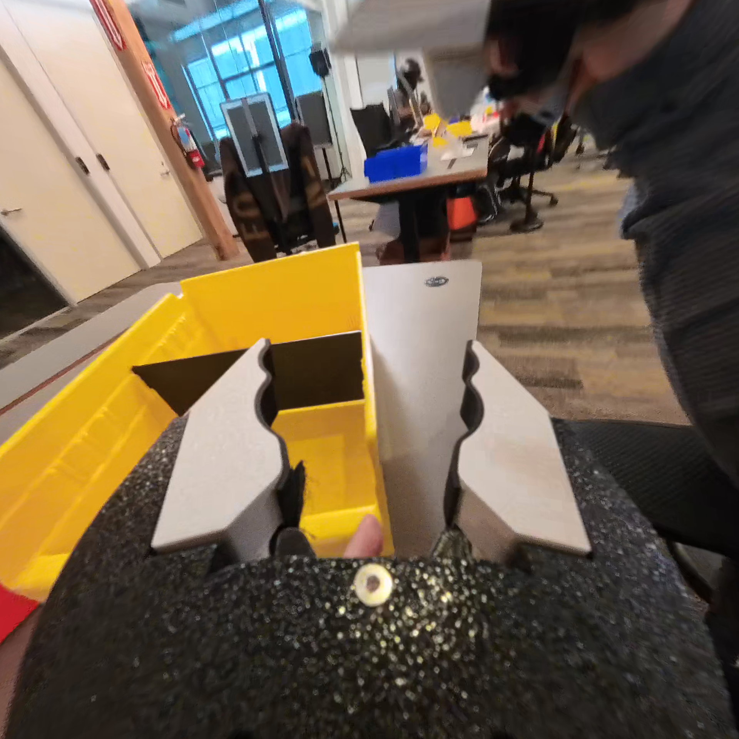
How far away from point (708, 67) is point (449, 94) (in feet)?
0.374

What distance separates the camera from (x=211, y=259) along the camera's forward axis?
3.703 metres

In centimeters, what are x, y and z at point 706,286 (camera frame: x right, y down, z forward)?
(17.4, -4.3, 16.0)

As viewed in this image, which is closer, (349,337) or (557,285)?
(349,337)

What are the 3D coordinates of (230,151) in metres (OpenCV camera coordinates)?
(-0.751, -1.175, 1.674)

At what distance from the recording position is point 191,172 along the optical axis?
3030mm

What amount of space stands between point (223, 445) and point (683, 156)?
0.247 metres

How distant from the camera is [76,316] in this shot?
3018 mm

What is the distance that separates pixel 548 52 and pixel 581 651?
7.89 inches

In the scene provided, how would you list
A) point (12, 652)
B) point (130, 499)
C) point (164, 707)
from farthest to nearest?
point (12, 652) → point (130, 499) → point (164, 707)

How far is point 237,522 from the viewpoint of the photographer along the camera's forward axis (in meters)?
0.062

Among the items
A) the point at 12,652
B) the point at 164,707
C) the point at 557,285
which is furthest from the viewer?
the point at 557,285

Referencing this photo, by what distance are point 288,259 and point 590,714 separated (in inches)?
14.18

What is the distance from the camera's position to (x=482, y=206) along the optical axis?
271.9 cm

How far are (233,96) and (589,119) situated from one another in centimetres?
628.4

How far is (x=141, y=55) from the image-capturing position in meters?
2.550

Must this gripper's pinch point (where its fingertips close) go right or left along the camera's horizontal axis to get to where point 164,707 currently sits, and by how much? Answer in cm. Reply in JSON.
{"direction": "left", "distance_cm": 2.6}

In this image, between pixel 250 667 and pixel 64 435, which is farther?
pixel 64 435

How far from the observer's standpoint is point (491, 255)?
225.6 cm

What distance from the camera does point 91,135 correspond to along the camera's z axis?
11.059ft

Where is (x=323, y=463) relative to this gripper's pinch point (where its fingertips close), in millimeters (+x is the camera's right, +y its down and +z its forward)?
(-37, 90, 95)

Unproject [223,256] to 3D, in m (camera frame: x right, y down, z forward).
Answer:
(-1.653, -1.274, 3.509)

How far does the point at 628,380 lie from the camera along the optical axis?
114.7 centimetres

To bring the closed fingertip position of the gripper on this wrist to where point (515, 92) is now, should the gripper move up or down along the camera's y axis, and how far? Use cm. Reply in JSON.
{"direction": "up", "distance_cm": 12.1}

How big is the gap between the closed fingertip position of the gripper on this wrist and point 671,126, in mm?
187

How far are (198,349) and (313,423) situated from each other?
0.172 meters
